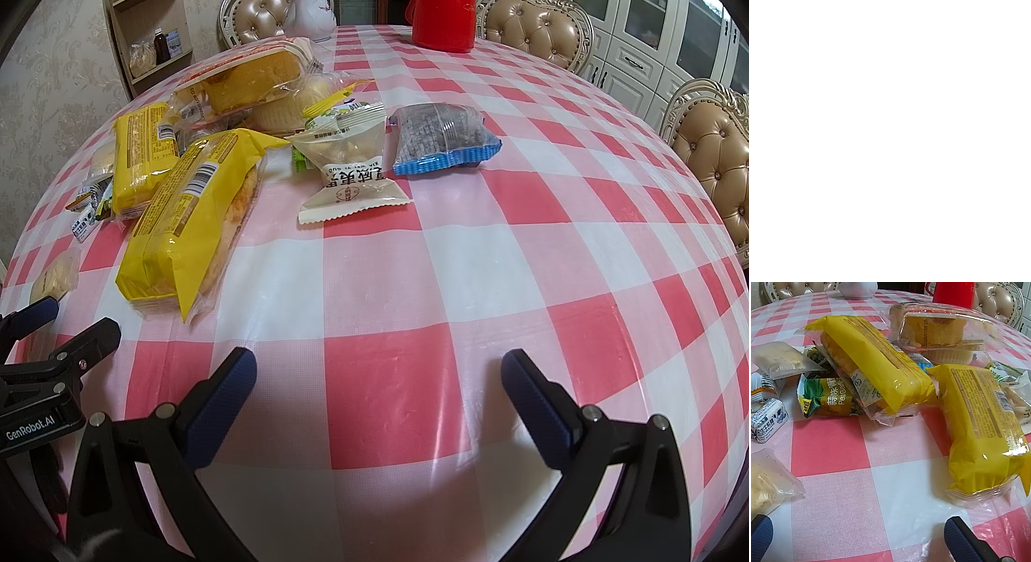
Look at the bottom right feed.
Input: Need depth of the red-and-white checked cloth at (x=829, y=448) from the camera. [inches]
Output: 5.5
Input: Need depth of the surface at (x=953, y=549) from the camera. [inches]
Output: 3.5
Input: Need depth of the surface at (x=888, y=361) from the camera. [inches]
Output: 5.5
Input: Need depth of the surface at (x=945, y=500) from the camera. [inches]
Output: 4.8
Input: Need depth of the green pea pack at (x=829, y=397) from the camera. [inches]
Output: 6.0
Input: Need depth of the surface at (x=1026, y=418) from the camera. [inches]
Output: 7.1
